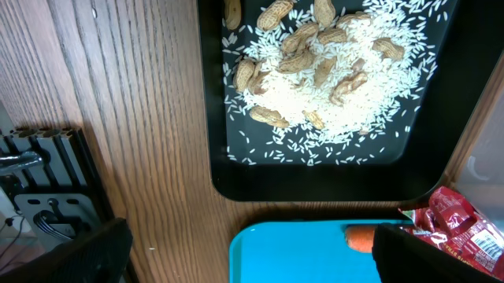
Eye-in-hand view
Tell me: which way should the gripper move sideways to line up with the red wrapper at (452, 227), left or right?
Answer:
Right.
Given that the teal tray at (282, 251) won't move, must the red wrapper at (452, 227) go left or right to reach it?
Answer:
Left.
